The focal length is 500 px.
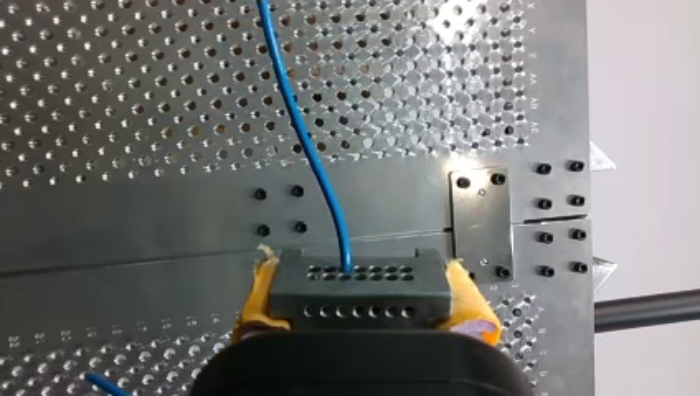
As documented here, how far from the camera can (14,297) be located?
396mm

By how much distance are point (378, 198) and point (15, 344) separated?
1.037 ft

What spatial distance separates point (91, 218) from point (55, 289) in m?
0.064

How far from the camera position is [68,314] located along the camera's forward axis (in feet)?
1.317

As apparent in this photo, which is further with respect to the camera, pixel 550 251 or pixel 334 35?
pixel 550 251

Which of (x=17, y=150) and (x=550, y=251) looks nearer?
(x=17, y=150)

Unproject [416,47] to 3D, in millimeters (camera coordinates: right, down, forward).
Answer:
(53, -135, 406)

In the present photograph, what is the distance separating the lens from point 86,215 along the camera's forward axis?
1.295 feet

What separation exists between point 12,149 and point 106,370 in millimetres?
190

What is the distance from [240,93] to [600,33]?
1.027 feet

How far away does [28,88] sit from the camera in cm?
38.2

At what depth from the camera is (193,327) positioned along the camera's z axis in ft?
1.356

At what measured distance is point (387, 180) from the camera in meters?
0.416

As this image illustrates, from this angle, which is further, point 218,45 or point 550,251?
point 550,251

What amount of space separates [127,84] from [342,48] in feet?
0.557

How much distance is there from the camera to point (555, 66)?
42.0 centimetres

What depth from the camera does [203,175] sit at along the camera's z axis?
0.400m

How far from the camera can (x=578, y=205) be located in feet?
1.419

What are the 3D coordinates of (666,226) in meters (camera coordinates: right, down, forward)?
(0.295, 0.014, 0.469)

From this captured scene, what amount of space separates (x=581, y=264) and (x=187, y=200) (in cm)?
34.1

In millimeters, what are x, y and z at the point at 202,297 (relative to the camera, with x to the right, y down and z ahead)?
(-124, 71, 411)
